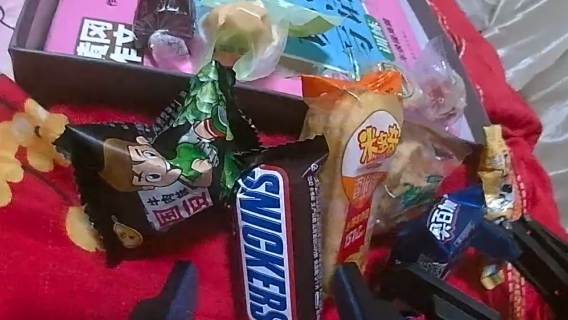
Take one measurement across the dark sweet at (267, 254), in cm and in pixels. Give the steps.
Physical span ≈ 2.9 cm
Endpoints: (233, 255), (320, 254)
Span in the image = sqrt((320 - 233)^2 + (255 - 254)^2) = 87 px
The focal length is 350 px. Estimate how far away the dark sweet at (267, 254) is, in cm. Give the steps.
Depth = focal length * physical span / span in the image = 350 * 2.9 / 87 = 11.7 cm
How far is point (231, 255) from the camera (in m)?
0.124
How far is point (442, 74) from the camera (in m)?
0.190
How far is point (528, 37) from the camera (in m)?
1.110
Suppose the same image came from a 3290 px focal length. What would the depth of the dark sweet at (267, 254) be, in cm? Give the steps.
Depth = focal length * physical span / span in the image = 3290 * 2.9 / 87 = 109.7 cm
